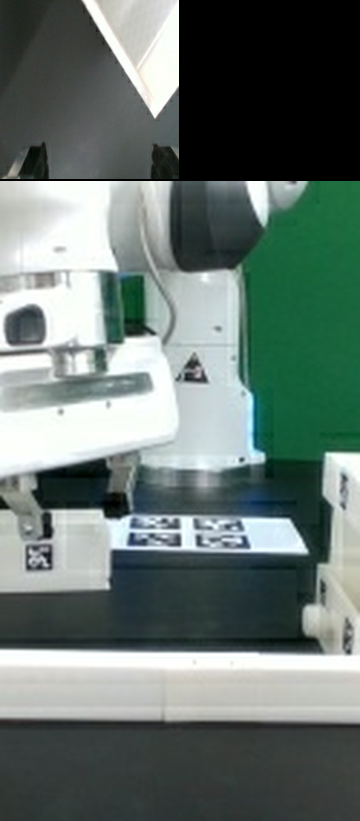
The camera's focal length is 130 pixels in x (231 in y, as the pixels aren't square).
how far behind the white box located at (136,40), depth-wise, is the spot at pixel (138,133), in mm? Digits only. 30
Say which is more distant from the camera: the spot at pixel (145,11) or the spot at pixel (117,57). spot at pixel (145,11)
Farther one, the spot at pixel (117,55) or the spot at pixel (95,61)? spot at pixel (95,61)
From the camera's point of view, is the spot at pixel (47,105) more than 60 mm away? Write 1 for yes and 0 for no. 1
Depth to the spot at pixel (34,110), please. Use mm. Digits only. 138
How far apart are the spot at pixel (47,105) and the white box located at (136,40) in real space, point to point, in mm? Digits only. 98
Not the pixel distance, the real one: how far is the spot at pixel (145,11) from the spot at pixel (117,55), in mm? Digits only. 53
